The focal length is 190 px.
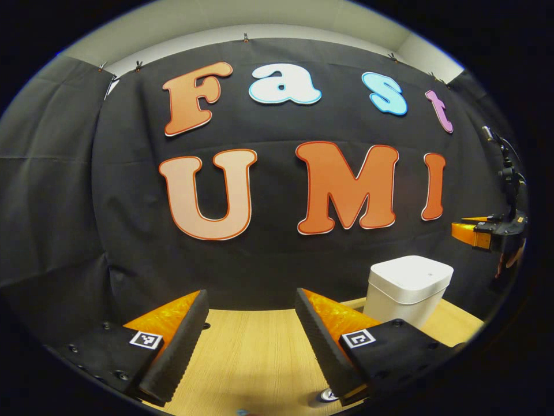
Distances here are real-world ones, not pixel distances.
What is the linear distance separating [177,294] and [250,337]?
33.3 centimetres

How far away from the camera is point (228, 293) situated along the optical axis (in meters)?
0.562

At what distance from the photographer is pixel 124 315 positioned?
1.271 feet

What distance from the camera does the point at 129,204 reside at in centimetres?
48.1

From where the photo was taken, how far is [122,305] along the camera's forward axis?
40.1cm

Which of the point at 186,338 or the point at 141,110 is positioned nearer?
the point at 186,338

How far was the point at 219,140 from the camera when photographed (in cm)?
50.3

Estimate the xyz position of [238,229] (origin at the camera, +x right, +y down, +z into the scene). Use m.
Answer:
(-0.111, 0.070, 0.527)

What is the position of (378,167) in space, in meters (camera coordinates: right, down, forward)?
(0.318, -0.142, 0.500)

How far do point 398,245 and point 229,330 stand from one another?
0.648 metres

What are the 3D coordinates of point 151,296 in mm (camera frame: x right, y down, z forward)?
(-457, 382, 498)

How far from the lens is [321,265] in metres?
0.553

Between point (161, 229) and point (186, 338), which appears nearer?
point (186, 338)

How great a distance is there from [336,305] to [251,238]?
0.446 meters

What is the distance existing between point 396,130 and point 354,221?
394mm

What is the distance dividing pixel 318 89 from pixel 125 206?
0.789 m

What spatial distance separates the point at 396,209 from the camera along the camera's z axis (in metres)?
0.523

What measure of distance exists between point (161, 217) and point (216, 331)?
48.0 centimetres

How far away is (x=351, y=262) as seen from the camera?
0.556 m

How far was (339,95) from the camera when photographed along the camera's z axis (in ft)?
1.574

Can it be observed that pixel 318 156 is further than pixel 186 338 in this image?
Yes
